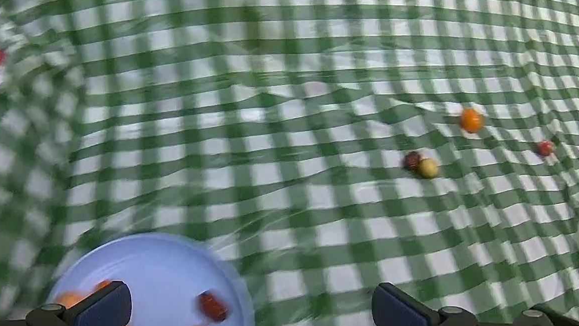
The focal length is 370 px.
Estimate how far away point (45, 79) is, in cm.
45.2
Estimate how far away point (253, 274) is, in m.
0.378
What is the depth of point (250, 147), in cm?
51.0
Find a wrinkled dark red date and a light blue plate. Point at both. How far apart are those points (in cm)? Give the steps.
Wrinkled dark red date: pixel (210, 304), depth ≈ 33.5 cm
Light blue plate: pixel (166, 271), depth ≈ 36.9 cm
Offset across the image ≈ 5.5 cm
Depth offset = 36.9 − 33.5 = 3.4 cm
Distance = √(offset across the image² + depth offset²) = √(5.5² + 3.4²) = 6.5 cm
